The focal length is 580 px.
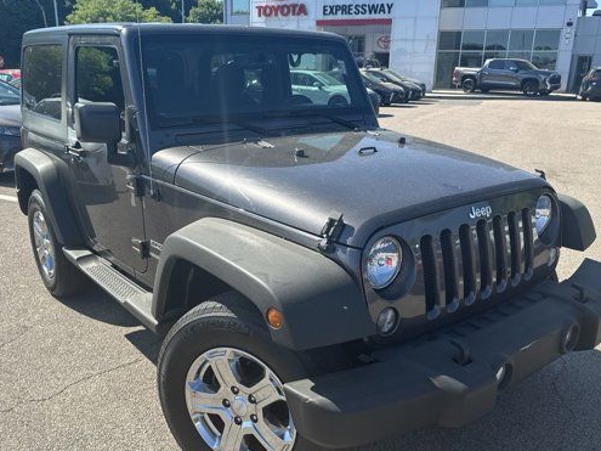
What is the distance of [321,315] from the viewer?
6.66 feet

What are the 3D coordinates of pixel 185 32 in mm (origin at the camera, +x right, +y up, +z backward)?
(-671, 1121, -3377)

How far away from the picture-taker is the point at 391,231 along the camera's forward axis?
2271mm

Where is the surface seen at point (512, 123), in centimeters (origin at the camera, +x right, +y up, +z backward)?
(644, 309, -1775)

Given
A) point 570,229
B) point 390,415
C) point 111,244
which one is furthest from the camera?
point 111,244

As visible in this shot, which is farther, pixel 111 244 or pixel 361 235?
pixel 111 244

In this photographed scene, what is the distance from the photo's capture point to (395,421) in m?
2.02

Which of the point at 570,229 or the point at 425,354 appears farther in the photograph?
the point at 570,229

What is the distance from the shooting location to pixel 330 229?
2.22 metres

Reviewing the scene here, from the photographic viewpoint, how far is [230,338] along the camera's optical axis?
7.71 ft

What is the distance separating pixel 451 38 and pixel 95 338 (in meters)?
38.5

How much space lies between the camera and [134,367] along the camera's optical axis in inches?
141

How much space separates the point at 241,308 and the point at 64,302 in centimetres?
275

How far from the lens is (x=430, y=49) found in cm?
3841

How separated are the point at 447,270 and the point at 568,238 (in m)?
1.08

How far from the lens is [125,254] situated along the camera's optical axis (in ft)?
11.7

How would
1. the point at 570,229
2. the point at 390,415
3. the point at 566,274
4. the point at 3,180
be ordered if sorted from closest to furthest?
the point at 390,415 → the point at 570,229 → the point at 566,274 → the point at 3,180

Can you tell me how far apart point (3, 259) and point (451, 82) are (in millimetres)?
37228

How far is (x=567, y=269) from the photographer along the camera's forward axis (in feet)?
17.1

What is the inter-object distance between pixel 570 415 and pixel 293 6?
133 ft

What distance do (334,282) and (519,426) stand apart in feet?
5.37

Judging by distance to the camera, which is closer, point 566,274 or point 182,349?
point 182,349

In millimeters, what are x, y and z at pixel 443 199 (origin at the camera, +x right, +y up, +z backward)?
(609, 107, -2469)
